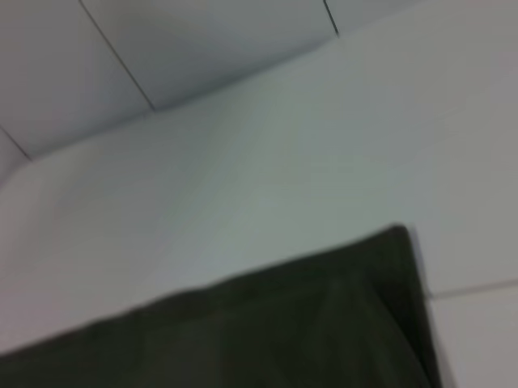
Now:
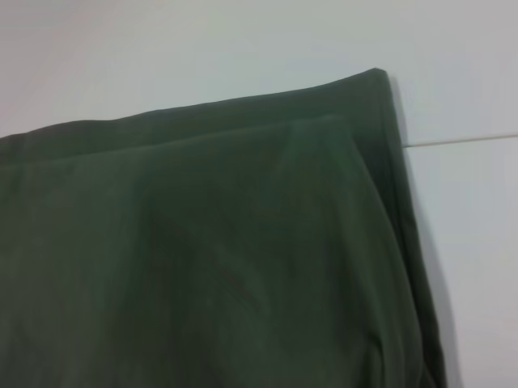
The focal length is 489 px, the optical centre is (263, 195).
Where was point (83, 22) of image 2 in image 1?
[182, 204]
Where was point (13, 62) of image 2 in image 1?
[133, 244]
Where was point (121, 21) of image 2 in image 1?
[209, 200]
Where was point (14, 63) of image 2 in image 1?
[134, 245]
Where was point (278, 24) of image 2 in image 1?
[325, 191]
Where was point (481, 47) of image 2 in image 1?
[489, 199]
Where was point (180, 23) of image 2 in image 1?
[252, 198]
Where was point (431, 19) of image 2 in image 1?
[447, 176]
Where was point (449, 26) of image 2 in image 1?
[462, 181]
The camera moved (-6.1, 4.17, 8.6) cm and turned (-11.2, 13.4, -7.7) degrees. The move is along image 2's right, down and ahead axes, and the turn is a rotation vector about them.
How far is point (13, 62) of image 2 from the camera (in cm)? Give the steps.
Match in image 1: (133, 244)
Lens distortion: small
Corrected for the turn = (133, 244) rotated by (11.2, -13.4, 7.7) degrees = (0, 120)
Disparity in y = 120 − 62 = 58 px
Pixels from centre = 120 − 195 = -75 px
Depth = (focal length × move down − pixels from centre × move ahead) ÷ disparity = (489 × 4.17 − (-75) × 8.6) ÷ 58 = (2039.13 − (-645)) ÷ 58 = 2684.13 ÷ 58 = 46.3 cm
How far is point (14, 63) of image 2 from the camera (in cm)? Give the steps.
Match in image 1: (134, 245)
Lens distortion: small
Corrected for the turn = (134, 245) rotated by (11.2, -13.4, 7.7) degrees = (1, 121)
Disparity in y = 121 − 63 = 58 px
Pixels from centre = 121 − 195 = -74 px
Depth = (focal length × move down − pixels from centre × move ahead) ÷ disparity = (489 × 4.17 − (-74) × 8.6) ÷ 58 = (2039.13 − (-636.4)) ÷ 58 = 2675.53 ÷ 58 = 46.1 cm
